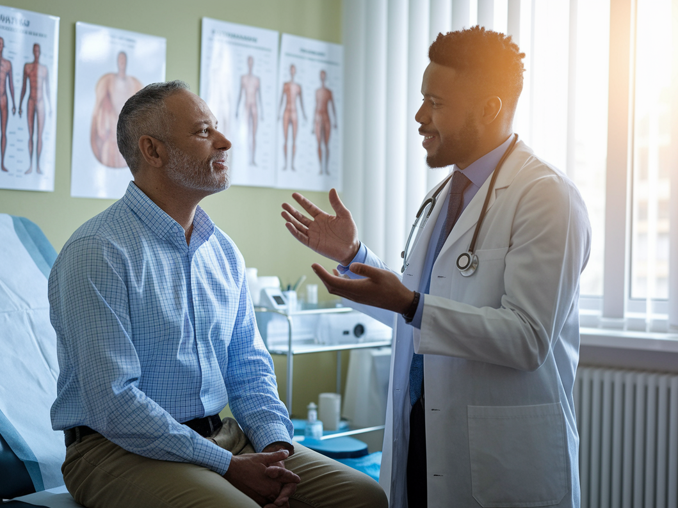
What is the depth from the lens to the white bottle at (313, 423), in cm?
268.0
